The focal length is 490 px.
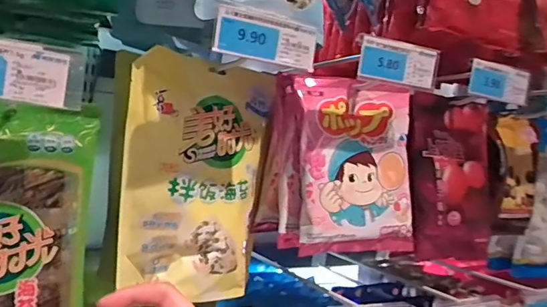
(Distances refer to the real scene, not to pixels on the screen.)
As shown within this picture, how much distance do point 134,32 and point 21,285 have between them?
340 mm

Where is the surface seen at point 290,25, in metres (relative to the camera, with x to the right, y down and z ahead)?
(0.015, -0.114, 0.431)

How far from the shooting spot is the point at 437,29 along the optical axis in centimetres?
57.8

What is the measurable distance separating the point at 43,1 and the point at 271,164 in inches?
11.36

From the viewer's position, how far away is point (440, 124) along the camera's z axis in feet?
2.011

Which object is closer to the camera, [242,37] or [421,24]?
[242,37]

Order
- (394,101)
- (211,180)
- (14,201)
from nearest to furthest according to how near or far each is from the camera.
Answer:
(14,201), (211,180), (394,101)

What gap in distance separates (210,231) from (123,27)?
291 mm

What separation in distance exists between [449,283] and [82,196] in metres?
0.628

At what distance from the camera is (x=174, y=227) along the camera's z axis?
479 mm

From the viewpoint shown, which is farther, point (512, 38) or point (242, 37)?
point (512, 38)

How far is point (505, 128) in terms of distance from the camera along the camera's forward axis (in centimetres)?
69.2

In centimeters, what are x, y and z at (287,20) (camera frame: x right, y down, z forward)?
(1.3, -11.8, 43.1)

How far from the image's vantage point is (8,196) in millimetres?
391

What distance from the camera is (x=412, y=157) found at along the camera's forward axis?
0.579 metres

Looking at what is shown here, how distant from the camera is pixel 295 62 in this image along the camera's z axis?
1.428 ft

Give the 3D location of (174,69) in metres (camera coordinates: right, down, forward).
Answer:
(-0.098, -0.084, 0.481)

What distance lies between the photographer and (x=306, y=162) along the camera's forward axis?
1.695 feet

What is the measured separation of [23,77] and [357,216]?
0.347 m

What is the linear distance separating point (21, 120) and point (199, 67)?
0.181 m

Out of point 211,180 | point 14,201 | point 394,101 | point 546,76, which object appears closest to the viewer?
point 14,201

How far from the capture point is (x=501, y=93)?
1.841 feet

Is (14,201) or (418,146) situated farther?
(418,146)
